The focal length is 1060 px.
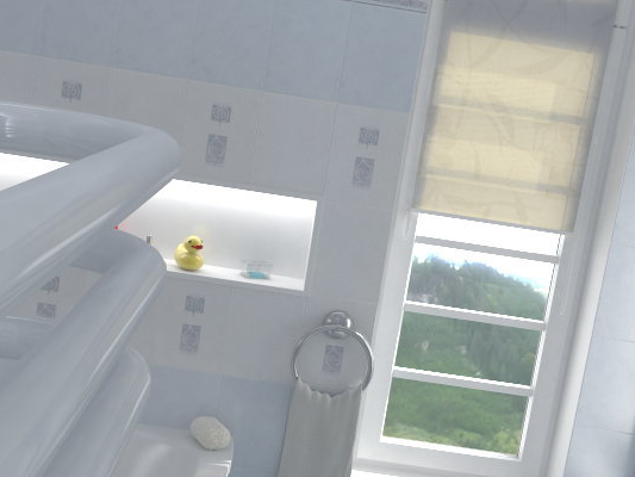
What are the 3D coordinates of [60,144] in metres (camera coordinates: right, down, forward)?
(-0.09, -0.03, 0.39)

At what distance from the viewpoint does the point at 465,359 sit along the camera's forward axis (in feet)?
12.9

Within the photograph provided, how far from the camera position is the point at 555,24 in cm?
371

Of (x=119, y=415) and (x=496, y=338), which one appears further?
(x=496, y=338)

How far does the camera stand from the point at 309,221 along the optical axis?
3.83m

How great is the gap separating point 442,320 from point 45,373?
373 cm

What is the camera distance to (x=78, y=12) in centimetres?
351

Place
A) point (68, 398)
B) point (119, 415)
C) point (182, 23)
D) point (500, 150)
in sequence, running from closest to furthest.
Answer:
point (68, 398) < point (119, 415) < point (182, 23) < point (500, 150)

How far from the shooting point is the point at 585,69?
3.73 meters

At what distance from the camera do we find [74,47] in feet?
11.6

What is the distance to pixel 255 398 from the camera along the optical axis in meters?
3.73

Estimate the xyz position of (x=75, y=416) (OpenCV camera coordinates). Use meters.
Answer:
(-0.05, 0.04, 0.22)

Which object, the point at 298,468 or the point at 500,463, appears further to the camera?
the point at 500,463

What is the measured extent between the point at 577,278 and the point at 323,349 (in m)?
0.98

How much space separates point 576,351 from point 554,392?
0.63ft

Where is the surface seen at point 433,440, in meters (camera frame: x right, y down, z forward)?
(0.44, 0.76, 3.97)

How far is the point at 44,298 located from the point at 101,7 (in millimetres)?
1012

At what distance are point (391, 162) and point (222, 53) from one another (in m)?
0.68

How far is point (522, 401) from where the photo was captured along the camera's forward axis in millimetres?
3954

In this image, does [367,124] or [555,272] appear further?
[555,272]

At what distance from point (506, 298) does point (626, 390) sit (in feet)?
1.74

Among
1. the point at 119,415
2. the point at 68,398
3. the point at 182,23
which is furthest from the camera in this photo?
the point at 182,23

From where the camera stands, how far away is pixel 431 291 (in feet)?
12.7
